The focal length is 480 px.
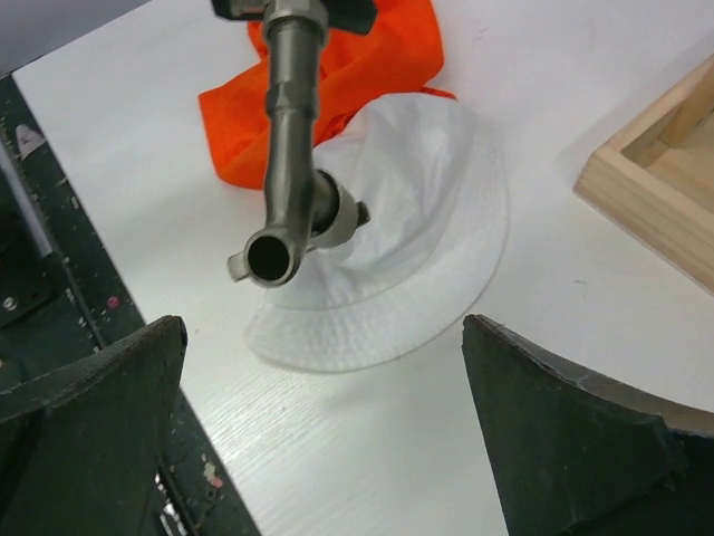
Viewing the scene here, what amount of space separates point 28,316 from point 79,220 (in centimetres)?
11.0

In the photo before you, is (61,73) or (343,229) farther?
(61,73)

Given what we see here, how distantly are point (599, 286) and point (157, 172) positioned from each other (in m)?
0.416

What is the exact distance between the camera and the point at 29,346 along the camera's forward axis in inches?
15.38

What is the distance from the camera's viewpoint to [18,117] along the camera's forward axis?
544 mm

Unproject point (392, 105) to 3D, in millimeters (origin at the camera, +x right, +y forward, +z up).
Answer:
(27, 389, 130)

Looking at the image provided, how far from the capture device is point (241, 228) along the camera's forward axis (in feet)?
1.434

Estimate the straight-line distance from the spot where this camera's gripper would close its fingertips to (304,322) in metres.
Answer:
0.210

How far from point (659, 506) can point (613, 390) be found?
0.028 metres

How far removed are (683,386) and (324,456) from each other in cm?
26.0

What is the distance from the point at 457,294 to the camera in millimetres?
392

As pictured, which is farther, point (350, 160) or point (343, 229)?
point (350, 160)

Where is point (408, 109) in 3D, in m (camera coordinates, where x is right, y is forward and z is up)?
(0.041, 0.393, 0.128)

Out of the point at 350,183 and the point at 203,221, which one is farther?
the point at 203,221

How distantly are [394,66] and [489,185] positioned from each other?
0.441ft

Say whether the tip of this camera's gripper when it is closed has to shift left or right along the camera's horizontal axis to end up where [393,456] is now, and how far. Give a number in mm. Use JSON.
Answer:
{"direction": "right", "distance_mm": 36}

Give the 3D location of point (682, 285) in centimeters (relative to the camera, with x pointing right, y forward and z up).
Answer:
(25.2, 38.8, -1.4)

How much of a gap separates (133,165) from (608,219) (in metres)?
0.450

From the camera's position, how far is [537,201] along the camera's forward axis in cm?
43.2

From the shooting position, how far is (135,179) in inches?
18.59

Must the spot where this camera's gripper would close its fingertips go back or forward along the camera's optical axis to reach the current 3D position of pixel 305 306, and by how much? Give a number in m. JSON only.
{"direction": "forward", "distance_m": 0.204}

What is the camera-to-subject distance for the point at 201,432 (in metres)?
0.360

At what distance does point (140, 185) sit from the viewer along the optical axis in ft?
1.535

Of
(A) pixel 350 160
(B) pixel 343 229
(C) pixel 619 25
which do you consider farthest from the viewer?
(C) pixel 619 25

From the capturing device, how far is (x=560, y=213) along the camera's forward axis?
1.391ft

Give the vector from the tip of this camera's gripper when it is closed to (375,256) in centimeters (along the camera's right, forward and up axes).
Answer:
(2.4, 21.3, 2.6)

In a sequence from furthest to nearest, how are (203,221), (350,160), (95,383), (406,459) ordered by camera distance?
1. (203,221)
2. (350,160)
3. (406,459)
4. (95,383)
